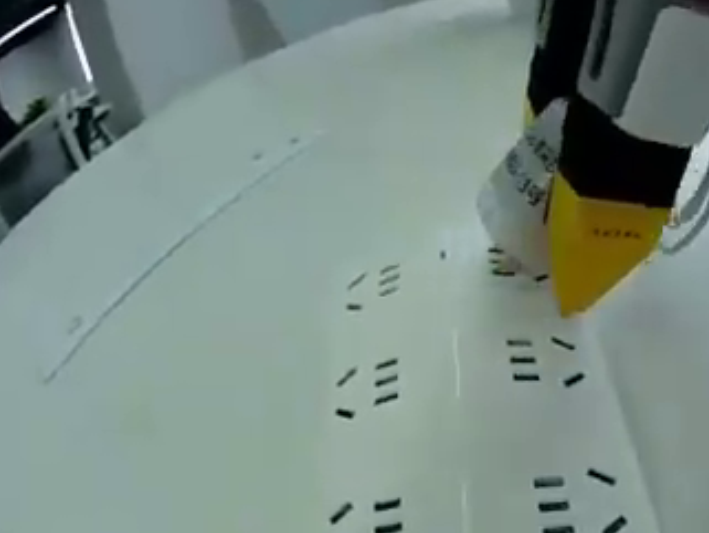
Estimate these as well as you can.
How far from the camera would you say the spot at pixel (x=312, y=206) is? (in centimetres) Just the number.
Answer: 29.8
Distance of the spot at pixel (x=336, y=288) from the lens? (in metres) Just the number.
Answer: 0.225
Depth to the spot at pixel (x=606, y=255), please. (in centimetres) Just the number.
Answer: 10.4
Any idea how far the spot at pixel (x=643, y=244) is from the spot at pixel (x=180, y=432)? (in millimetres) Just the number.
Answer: 188
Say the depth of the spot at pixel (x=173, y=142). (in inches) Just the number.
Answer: 22.4
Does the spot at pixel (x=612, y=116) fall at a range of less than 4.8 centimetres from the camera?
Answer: no
